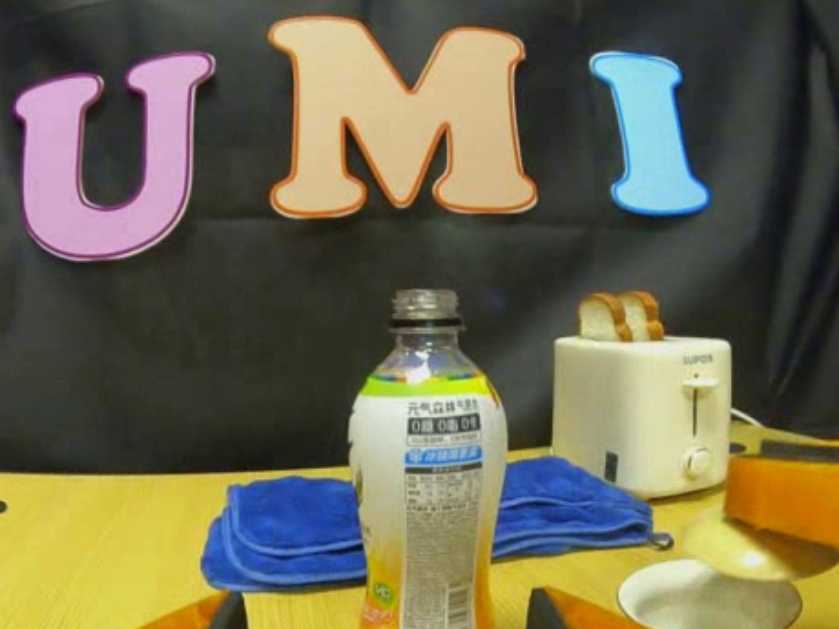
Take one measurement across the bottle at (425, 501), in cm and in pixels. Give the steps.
Actual size ≈ 5.1 cm
Edge pixels: (357, 501), (501, 503)
Size in pixels = √((501 − 357)² + (503 − 501)²) = 144 px
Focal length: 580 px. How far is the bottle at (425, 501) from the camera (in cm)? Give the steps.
Distance from the camera = focal length × actual size ÷ size in pixels = 580 × 5.1 ÷ 144 = 20.5 cm
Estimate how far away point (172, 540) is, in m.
0.406
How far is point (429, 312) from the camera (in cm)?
20.9
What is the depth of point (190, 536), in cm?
41.7
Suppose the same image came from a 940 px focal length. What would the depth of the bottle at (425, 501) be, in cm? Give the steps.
Distance from the camera = focal length × actual size ÷ size in pixels = 940 × 5.1 ÷ 144 = 33.3 cm
